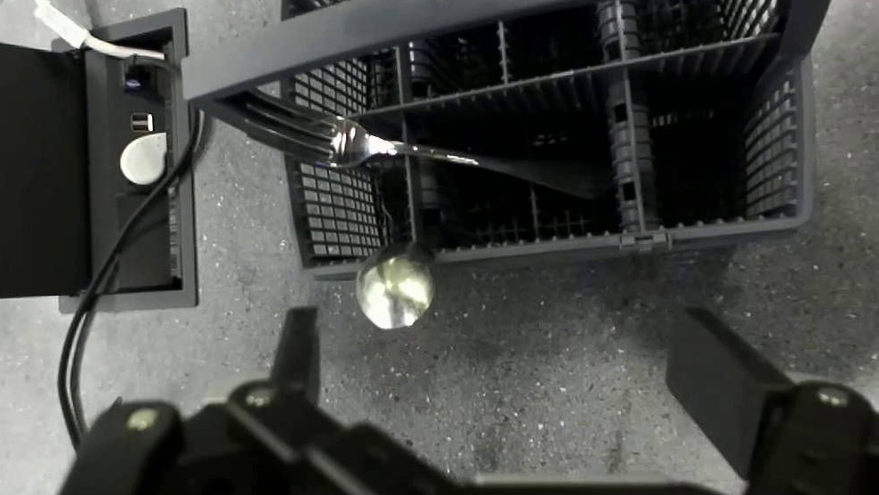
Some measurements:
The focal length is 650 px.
What's the minimum gripper opening that fits around the spoon at [397, 292]? I need it in millimetres. A rough figure will do. Digits only.
36
How far is the silver fork at [378, 147] from where the picture was taken? I need it in millimetres. A rough figure will do. Digits only.
311
